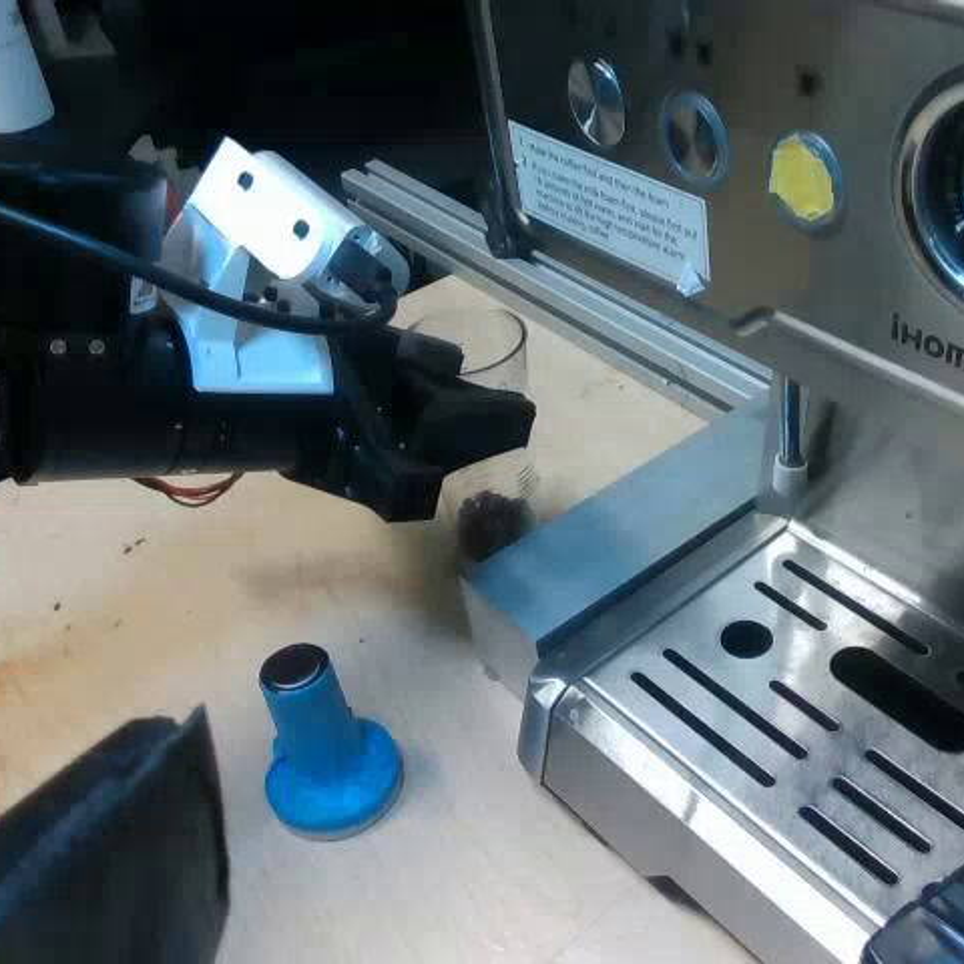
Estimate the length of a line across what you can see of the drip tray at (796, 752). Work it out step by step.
Physical size ≈ 13.0 cm
Edge pixels: (692, 895), (899, 604)
Size in pixels = √((899 − 692)² + (895 − 604)²) = 357 px
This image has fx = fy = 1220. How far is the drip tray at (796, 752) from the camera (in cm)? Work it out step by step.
Distance = focal length × physical size ÷ size in pixels = 1220 × 13.0 ÷ 357 = 44.4 cm
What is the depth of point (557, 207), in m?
0.310
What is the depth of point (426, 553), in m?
0.579
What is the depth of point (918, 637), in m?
0.438
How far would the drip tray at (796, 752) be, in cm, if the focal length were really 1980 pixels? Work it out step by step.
Distance = focal length × physical size ÷ size in pixels = 1980 × 13.0 ÷ 357 = 72.1 cm
